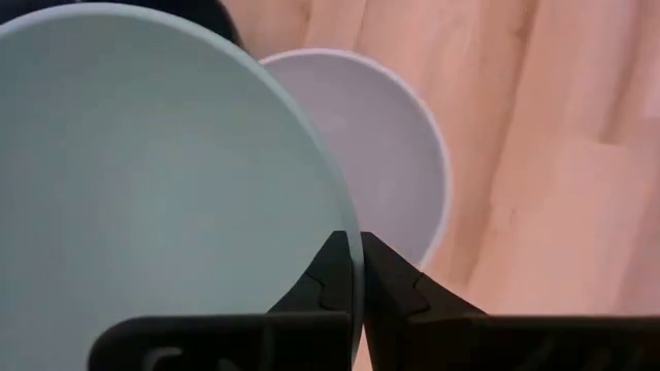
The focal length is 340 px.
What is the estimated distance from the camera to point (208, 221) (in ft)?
0.411

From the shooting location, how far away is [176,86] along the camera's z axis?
106 mm

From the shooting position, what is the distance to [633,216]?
254 millimetres

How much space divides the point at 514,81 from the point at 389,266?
0.837ft

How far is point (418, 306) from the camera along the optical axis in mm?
61

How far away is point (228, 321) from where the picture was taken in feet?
0.116

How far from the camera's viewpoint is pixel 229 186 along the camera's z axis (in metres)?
0.119

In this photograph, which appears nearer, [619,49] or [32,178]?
[32,178]

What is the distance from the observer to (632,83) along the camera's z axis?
255 mm

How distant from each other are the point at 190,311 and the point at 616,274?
305mm

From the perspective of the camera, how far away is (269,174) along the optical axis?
11.2 centimetres

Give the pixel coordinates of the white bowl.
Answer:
(387,165)

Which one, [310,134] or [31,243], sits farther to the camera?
[31,243]

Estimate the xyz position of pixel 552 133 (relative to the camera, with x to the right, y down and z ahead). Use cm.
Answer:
(17.9, -4.3, 26.3)

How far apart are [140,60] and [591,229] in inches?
12.40

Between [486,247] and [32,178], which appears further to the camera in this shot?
[486,247]

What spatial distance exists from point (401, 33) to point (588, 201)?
201mm

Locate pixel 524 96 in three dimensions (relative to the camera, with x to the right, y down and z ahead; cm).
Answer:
(15.8, -7.4, 26.7)
